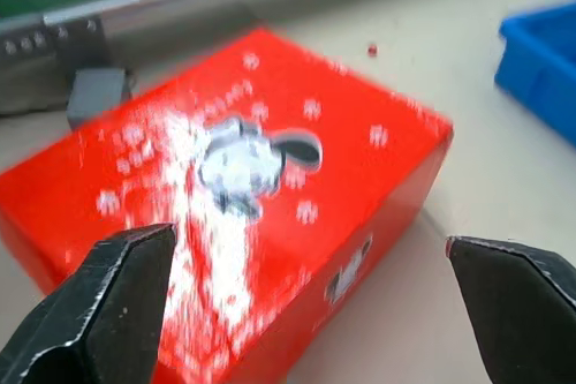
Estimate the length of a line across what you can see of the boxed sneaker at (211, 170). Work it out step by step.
True size ≈ 16.8 cm
Endpoints: (142, 96), (339, 306)
Size in the image = sqrt((339 - 142)^2 + (306 - 96)^2) = 288 px
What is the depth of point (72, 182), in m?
0.23
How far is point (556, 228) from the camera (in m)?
0.32
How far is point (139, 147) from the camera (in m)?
0.24
